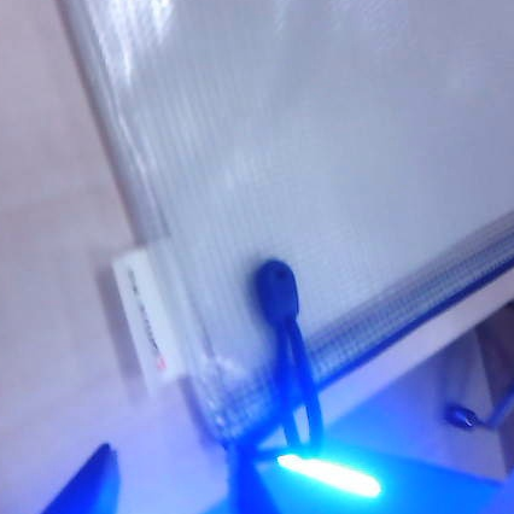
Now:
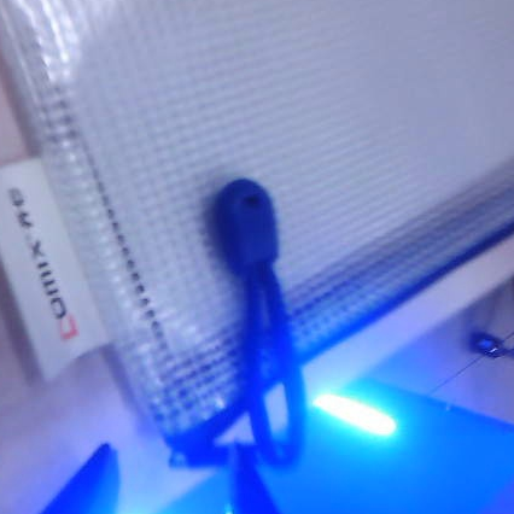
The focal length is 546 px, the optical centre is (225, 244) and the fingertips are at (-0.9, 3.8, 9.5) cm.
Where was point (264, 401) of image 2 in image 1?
[293, 416]
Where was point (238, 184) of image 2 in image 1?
[270, 264]
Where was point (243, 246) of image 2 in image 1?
[275, 306]
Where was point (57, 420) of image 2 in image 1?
[150, 430]
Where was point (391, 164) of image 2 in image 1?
[376, 245]
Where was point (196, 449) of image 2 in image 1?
[244, 453]
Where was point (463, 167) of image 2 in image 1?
[429, 245]
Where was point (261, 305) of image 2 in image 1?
[288, 348]
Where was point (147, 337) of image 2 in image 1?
[211, 371]
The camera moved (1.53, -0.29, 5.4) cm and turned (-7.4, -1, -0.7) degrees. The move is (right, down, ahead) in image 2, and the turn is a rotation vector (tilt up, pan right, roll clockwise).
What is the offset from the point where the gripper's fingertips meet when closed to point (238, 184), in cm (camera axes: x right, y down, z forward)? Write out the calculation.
In image 1: (270, 264)
Lens distortion: small
Without the rotation = (270, 264) rotated by (7.4, 1, 0.7) degrees = (280, 194)
Disparity in x = 280 − 238 = 42 px
Pixels from centre = 280 − 225 = 55 px
Depth = (focal length × move right − pixels from centre × move ahead) / disparity = (546 × 1.53 − 55 × 5.4) / 42 = (835.38 − 297) / 42 = 538.38 / 42 = 12.8 cm
Right of the camera = (x − centre x) × depth / focal length = (238 − 225) × 12.8 / 546 = 0.3 cm
Down from the camera = (y − centre y) × depth / focal length = (184 − 244) × 12.8 / 546 = -1.4 cm
From the fingertips = (right, down, depth) − fingertips = (0.3, -1.4, 12.8) − (-0.9, 3.8, 9.5) = (1.2, -5.2, 3.3) cm
Between the fingers? no
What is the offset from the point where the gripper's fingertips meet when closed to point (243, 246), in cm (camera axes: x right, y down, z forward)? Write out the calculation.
In image 1: (275, 306)
Lens distortion: small
Without the rotation = (275, 306) rotated by (7.4, 1, 0.7) degrees = (284, 236)
Disparity in x = 284 − 243 = 41 px
Pixels from centre = 284 − 225 = 59 px
Depth = (focal length × move right − pixels from centre × move ahead) / disparity = (546 × 1.53 − 59 × 5.4) / 41 = (835.38 − 318.6) / 41 = 516.78 / 41 = 12.6 cm
Right of the camera = (x − centre x) × depth / focal length = (243 − 225) × 12.6 / 546 = 0.4 cm
Down from the camera = (y − centre y) × depth / focal length = (246 − 244) × 12.6 / 546 = 0.0 cm
From the fingertips = (right, down, depth) − fingertips = (0.4, 0.0, 12.6) − (-0.9, 3.8, 9.5) = (1.3, -3.8, 3.1) cm
Between the fingers? no
